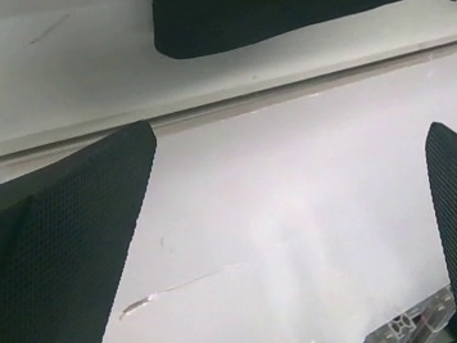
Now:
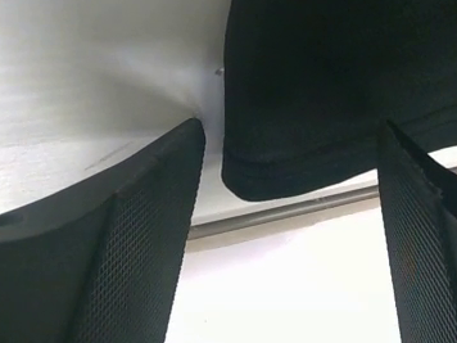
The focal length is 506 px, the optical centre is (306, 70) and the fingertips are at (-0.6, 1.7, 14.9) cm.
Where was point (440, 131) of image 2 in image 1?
[332, 0]
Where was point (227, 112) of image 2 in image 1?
out of view
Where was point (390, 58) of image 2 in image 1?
out of view
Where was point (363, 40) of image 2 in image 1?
out of view
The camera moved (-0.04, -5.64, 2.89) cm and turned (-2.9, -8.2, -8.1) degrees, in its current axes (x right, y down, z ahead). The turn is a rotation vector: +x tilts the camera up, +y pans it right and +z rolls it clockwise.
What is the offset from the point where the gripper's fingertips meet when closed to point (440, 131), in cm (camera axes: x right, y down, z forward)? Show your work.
In image 1: (332, 0)
Lens distortion: small
With the camera's turn undone = (332, 0) rotated by (2.9, 8.2, 8.1) degrees = (418, -18)
Parallax in y = -18 − 131 = -149 px
Pixels from centre = -18 − 70 = -88 px
Depth = (focal length × move down − pixels from centre × move ahead) ÷ parallax = (506 × (-5.64) − (-88) × 2.89) ÷ (-149) = (-2853.84 − (-254.32)) ÷ (-149) = -2599.52 ÷ (-149) = 17.4 cm
Right of the camera = (x − centre x) × depth ÷ focal length = (440 − 306) × 17.4 ÷ 506 = 4.6 cm
Down from the camera = (y − centre y) × depth ÷ focal length = (131 − 70) × 17.4 ÷ 506 = 2.1 cm
Offset = (right, down, depth) − fingertips = (4.6, 2.1, 17.4) − (-0.6, 1.7, 14.9) = (5.2, 0.4, 2.5) cm
Between the fingers? no
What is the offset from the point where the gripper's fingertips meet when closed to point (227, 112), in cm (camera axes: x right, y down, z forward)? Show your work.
In image 1: out of view, so can't triangulate
Depth ≈ 14.0 cm
Right of the camera = (x − centre x) × depth ÷ focal length = (227 − 306) × 14.0 ÷ 506 = -2.2 cm
Down from the camera = (y − centre y) × depth ÷ focal length = (112 − 70) × 14.0 ÷ 506 = 1.2 cm
Offset = (right, down, depth) − fingertips = (-2.2, 1.2, 14.0) − (-0.6, 1.7, 14.9) = (-1.6, -0.5, -0.9) cm
Between the fingers? maybe
